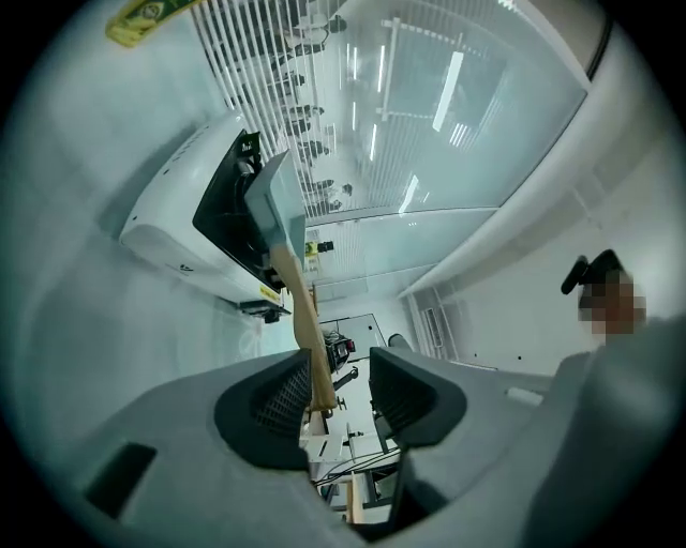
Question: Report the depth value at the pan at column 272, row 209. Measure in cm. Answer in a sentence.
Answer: The z-distance from the camera to the pan at column 272, row 209 is 15.0 centimeters.

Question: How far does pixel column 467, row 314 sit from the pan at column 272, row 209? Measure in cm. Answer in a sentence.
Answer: The distance of the pan at column 272, row 209 from pixel column 467, row 314 is about 344.3 centimeters.

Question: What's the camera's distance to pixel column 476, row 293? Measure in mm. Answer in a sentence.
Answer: Seen from the camera, pixel column 476, row 293 lies at a depth of 2301 millimeters.

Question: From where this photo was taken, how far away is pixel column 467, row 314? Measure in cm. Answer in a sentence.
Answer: Pixel column 467, row 314 is at a depth of 253.0 centimeters.

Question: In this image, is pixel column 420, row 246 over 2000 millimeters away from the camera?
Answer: No

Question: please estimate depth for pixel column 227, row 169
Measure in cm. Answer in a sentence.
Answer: The depth of pixel column 227, row 169 is 14.9 centimeters.

